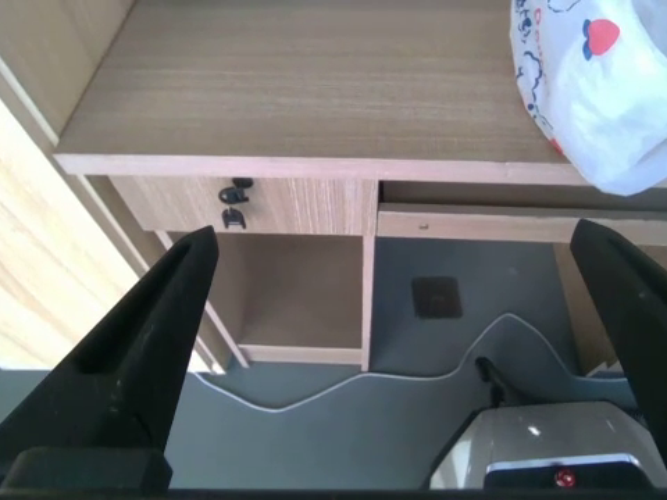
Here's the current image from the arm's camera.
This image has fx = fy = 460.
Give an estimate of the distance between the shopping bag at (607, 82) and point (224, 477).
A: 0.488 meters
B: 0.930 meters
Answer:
B
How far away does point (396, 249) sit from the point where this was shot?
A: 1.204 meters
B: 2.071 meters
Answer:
A
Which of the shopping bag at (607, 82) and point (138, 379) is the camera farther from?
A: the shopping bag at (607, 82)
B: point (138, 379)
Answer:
A
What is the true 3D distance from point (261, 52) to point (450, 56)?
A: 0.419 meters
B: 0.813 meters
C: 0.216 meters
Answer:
C
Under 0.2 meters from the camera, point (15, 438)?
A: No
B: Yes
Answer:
B
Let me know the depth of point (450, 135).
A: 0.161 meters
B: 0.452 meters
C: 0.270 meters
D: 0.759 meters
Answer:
B
